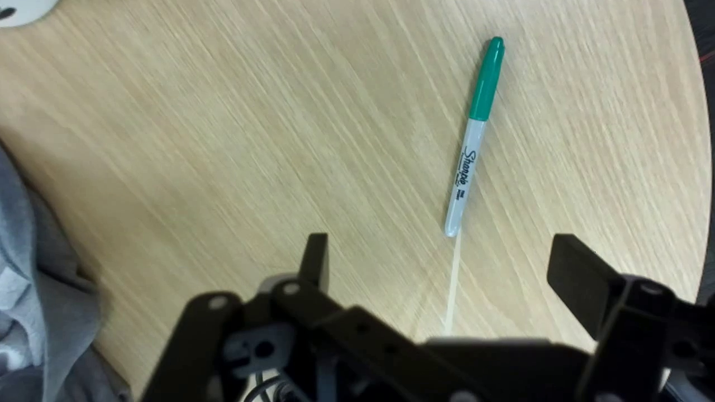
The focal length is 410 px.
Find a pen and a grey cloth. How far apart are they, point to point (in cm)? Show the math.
Pen: pixel (482, 99), depth ≈ 26.2 cm
Grey cloth: pixel (56, 370), depth ≈ 26.4 cm
Gap in the image plane ≈ 32.4 cm
Depth gap = 26.4 − 26.2 = 0.2 cm
Total distance = √(gap in the image plane² + depth gap²) = √(32.4² + 0.2²) = 32.4 cm
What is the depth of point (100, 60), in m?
0.26
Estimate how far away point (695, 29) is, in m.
0.26
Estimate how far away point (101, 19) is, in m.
0.25
